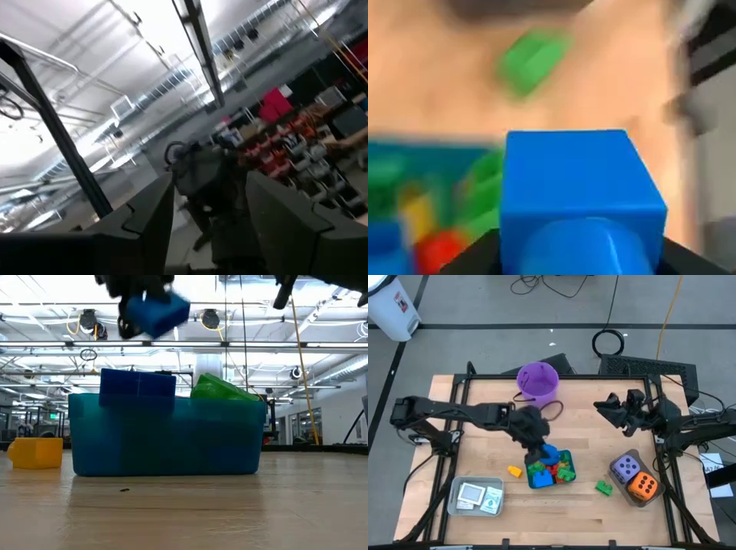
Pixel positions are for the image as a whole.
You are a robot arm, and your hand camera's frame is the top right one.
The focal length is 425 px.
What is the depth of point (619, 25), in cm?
49.1
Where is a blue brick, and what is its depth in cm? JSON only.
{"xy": [577, 243], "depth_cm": 7.9}
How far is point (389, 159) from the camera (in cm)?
25.6
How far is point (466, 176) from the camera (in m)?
0.28
